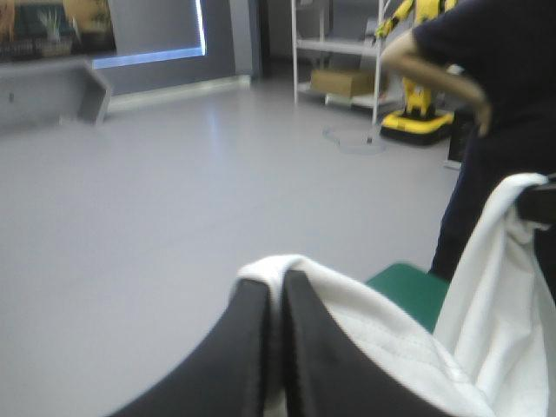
[request] distance camera the surface at (147, 189)
I need it in feet. Just the number.
[reply] 9.8
[request] Give me the depth of the surface at (415, 91). I need it in feet. Just the number.
[reply] 12.6
[request] How much larger is the depth of the surface at (160, 257) than that of the surface at (36, 373) in feet? Just the number.
[reply] 2.2
[request] From where this photo was taken, how far away is the surface at (316, 382) in feet? Just the number.
[reply] 0.2
[request] Give the depth of the surface at (420, 139) relative to the camera. I need it in feet. Just the number.
[reply] 12.0
